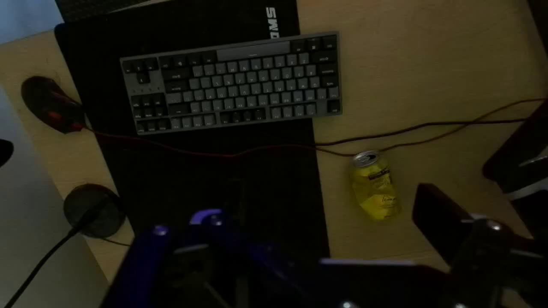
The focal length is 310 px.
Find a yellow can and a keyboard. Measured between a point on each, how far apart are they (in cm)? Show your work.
Yellow can: pixel (374, 190), depth ≈ 54.8 cm
Keyboard: pixel (239, 86), depth ≈ 53.1 cm
Offset in the image plane ≈ 29.4 cm
Depth offset = 54.8 − 53.1 = 1.7 cm
Total distance = √(offset in the image plane² + depth offset²) = √(29.4² + 1.7²) = 29.4 cm
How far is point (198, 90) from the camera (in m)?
0.533
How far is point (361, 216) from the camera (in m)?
0.628
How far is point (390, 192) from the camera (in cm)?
54.5
